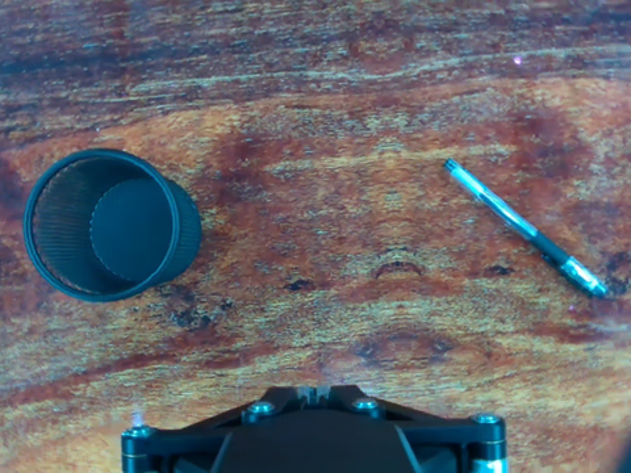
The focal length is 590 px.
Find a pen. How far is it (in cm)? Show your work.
Location: (573, 271)
Edge pixels: (446, 164), (602, 295)
Span in the image = √((602 - 446)² + (295 - 164)²) = 204 px
Real span ≈ 15.0 cm
Depth = focal length × real span / span in the image = 590 × 15.0 / 204 = 43.4 cm
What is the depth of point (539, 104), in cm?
44.7
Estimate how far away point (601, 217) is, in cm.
44.8
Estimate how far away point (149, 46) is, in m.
0.45
